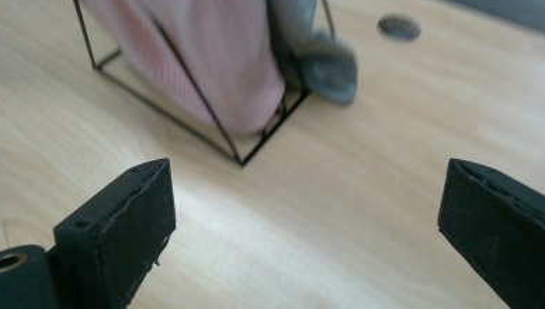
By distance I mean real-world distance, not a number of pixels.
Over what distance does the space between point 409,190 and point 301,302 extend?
0.388ft

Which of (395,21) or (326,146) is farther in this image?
(395,21)

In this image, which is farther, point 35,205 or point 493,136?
point 493,136

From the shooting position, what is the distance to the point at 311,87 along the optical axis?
28.5 centimetres

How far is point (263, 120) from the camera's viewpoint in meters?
0.239

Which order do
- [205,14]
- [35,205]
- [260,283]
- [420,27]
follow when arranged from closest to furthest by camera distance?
[205,14]
[260,283]
[35,205]
[420,27]

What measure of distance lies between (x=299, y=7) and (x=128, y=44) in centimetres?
12.7

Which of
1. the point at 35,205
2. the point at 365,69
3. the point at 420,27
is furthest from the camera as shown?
the point at 420,27

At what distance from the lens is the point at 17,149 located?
0.836 ft

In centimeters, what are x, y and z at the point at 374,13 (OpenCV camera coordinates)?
(12.2, -16.9, 35.9)

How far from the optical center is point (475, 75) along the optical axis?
0.304 metres

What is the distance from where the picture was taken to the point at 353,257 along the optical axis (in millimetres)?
207

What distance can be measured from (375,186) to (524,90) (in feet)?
0.652

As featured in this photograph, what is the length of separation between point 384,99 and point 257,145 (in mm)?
130

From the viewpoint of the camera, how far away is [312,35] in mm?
229

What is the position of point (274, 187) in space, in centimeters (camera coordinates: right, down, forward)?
(0.2, 2.5, 23.6)

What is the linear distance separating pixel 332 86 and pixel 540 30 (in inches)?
61.28

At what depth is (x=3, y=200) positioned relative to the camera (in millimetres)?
231

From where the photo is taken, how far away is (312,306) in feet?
0.622

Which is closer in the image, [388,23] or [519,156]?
[519,156]

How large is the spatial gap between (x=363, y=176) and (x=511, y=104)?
175 millimetres

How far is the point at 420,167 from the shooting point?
245 millimetres

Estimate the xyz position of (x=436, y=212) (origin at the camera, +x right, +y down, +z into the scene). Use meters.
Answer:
(0.123, 0.044, 0.225)
